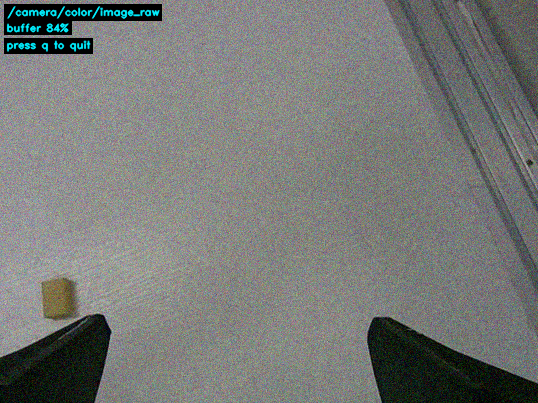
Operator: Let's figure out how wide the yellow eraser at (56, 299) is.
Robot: 2.7 centimetres
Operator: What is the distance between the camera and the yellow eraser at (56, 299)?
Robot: 38.0 centimetres
